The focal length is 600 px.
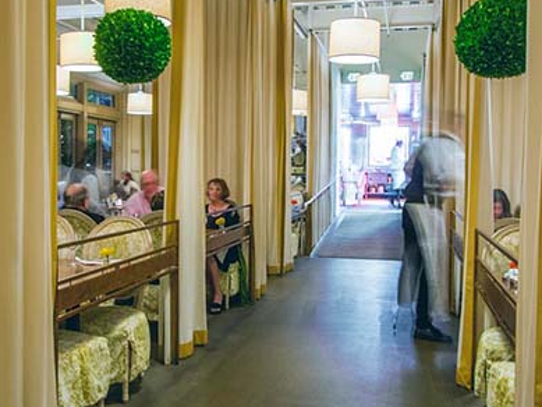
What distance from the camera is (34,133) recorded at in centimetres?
261

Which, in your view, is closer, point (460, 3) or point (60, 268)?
point (60, 268)

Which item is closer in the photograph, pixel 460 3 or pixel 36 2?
pixel 36 2

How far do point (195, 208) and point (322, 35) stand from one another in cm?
835

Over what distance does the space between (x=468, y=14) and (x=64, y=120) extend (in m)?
8.82

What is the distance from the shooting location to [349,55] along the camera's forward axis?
674cm

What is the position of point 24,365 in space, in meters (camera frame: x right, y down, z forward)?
(-1.10, 0.71, 2.67)

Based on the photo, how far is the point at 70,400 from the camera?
3195 mm

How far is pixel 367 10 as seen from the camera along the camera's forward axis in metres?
11.3

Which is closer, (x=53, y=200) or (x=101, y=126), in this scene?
(x=53, y=200)

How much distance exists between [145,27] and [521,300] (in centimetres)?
283

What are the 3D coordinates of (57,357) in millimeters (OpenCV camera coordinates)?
(-1104, 783, 3105)

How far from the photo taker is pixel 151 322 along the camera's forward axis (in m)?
5.13

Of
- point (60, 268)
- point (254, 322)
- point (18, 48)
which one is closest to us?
point (18, 48)

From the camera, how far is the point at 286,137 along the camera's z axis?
7.17 m

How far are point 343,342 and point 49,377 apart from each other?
277 centimetres

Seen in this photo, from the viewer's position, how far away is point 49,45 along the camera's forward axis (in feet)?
8.69

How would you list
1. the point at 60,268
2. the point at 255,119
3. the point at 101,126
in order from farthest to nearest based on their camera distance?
1. the point at 101,126
2. the point at 255,119
3. the point at 60,268

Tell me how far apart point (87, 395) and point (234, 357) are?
4.97 feet

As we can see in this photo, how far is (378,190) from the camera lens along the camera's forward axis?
62.7 feet

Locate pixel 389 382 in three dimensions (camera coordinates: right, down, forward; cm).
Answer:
(79, 119, 416)

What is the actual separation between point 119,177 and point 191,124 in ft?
27.2

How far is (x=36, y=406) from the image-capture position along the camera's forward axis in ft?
8.86
